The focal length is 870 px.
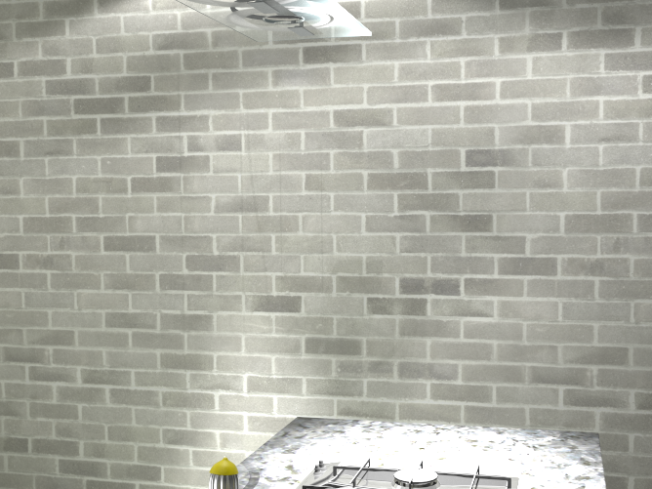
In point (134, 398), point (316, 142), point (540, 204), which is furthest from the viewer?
point (134, 398)

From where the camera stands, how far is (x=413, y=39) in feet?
11.5

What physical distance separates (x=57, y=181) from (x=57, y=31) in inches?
26.3

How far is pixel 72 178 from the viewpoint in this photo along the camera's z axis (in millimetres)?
3968

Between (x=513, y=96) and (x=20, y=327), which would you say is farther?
(x=20, y=327)

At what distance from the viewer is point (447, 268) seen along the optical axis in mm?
3528

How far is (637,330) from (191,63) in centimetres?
216

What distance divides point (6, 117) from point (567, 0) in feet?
8.30

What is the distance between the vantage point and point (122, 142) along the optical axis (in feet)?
12.8

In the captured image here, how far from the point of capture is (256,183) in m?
3.73

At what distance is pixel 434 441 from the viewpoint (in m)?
2.37

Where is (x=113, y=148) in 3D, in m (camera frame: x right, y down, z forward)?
(-0.95, -0.43, 3.90)

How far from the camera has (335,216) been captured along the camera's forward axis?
3.64 meters

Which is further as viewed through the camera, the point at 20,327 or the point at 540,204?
the point at 20,327

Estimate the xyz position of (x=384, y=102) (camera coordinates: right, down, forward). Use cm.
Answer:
(24, -58, 356)

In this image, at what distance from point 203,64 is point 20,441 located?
197cm

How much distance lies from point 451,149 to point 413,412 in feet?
3.61

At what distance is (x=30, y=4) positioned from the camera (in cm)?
398

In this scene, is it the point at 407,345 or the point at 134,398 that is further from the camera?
the point at 134,398

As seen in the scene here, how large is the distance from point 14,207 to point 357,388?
1.81m

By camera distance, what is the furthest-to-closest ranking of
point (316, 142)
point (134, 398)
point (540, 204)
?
point (134, 398), point (316, 142), point (540, 204)

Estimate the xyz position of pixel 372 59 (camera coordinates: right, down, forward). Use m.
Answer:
(0.19, -0.76, 3.57)

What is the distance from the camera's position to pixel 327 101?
3629 mm
